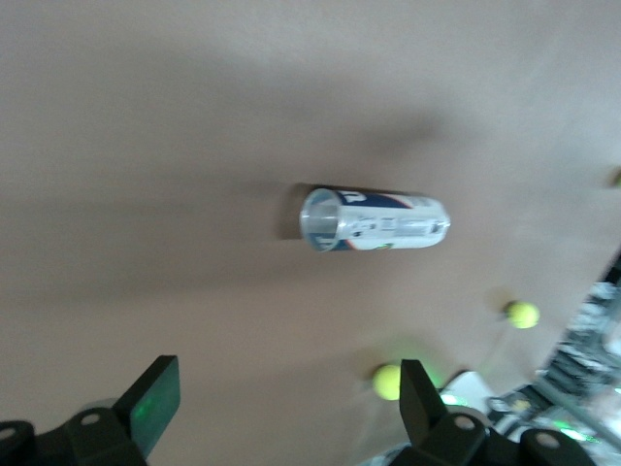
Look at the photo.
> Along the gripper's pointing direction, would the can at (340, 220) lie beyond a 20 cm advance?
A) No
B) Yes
B)
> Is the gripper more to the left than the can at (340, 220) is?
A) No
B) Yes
B)
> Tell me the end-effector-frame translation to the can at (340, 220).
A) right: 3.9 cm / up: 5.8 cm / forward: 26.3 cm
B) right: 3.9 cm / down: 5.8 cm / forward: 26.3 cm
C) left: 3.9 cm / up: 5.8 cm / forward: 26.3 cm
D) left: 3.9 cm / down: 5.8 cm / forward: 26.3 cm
A)
